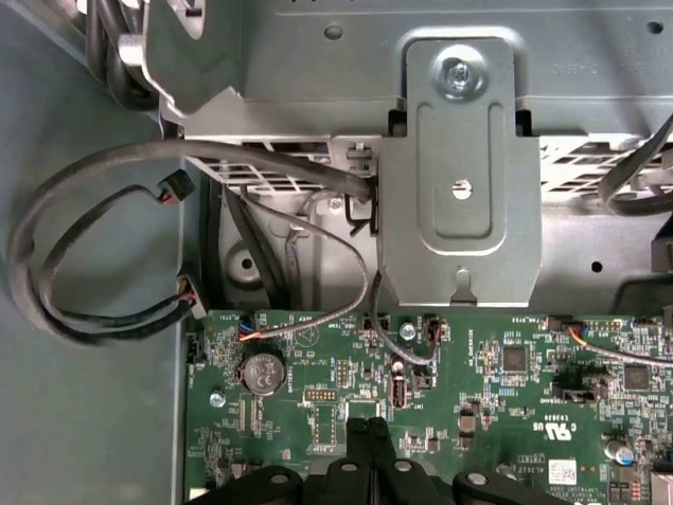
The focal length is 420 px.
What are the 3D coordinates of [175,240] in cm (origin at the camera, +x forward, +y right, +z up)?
(20.2, -7.8, 0.6)

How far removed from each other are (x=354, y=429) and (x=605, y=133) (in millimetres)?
121

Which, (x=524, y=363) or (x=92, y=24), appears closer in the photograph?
(x=92, y=24)

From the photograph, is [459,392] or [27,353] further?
[459,392]

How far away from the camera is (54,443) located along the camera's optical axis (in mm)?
122

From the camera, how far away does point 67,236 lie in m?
0.111

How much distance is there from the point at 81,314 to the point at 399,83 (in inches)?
4.77

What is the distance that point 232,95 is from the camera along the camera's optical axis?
13.4cm

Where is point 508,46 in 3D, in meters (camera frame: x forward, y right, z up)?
(0.130, 0.054, 0.065)

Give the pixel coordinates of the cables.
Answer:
(275, 157)

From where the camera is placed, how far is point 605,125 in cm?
13.0

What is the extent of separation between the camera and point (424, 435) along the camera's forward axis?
0.203 meters

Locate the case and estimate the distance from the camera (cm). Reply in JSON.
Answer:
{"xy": [317, 61], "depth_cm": 13.4}

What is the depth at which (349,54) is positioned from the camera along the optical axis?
134mm

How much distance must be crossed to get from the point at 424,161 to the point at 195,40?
0.071 metres

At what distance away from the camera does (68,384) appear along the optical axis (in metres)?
0.128

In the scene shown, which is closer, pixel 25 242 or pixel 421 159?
pixel 25 242

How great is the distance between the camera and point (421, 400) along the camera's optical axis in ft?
0.671

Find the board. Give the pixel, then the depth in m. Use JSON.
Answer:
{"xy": [507, 422], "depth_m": 0.202}

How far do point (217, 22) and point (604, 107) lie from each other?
11.8 cm
